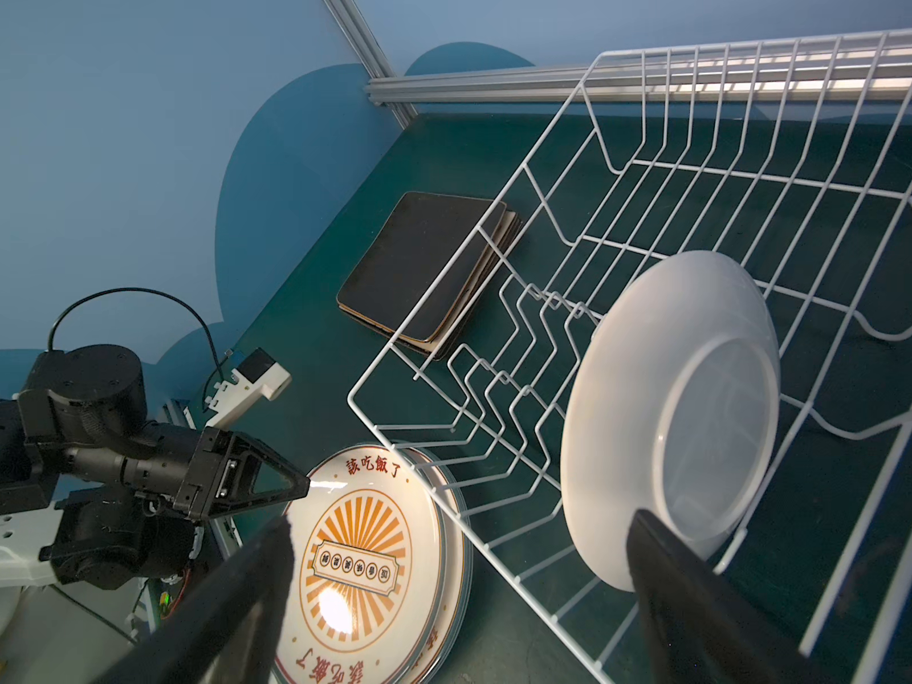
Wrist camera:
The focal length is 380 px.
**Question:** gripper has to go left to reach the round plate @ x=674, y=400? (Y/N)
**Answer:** N

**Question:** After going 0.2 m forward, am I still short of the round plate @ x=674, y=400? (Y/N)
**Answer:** N

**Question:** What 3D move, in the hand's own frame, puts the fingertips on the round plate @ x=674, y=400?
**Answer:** right: 0.115 m, down: 0.035 m, forward: 0.099 m

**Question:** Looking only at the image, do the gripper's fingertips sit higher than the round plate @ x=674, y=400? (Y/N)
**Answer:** N

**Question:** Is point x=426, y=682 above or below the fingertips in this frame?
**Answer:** below

